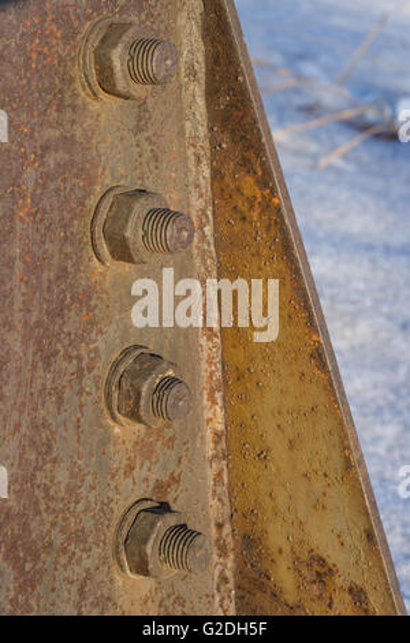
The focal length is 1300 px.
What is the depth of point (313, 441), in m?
0.78
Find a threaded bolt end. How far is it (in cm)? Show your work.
Location: (167, 231)
Edge pixels: (142, 230), (193, 233)
Apparent span = sqrt((193 - 142)^2 + (233 - 230)^2) = 51 px
Actual span: about 2.7 cm
Depth = focal length * actual span / apparent span = 1300 * 2.7 / 51 = 68.8 cm
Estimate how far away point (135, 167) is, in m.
0.72
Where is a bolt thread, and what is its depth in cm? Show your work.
Location: (178, 547)
Edge pixels: (174, 569), (182, 526)
Apparent span = sqrt((182 - 174)^2 + (569 - 526)^2) = 44 px
Actual span: about 2.5 cm
Depth = focal length * actual span / apparent span = 1300 * 2.5 / 44 = 73.9 cm
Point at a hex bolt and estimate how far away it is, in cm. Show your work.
Location: (138, 227)
Edge pixels: (92, 223), (194, 231)
Apparent span = sqrt((194 - 92)^2 + (231 - 223)^2) = 102 px
Actual span: about 5.5 cm
Depth = focal length * actual span / apparent span = 1300 * 5.5 / 102 = 70.1 cm
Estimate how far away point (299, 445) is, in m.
0.79
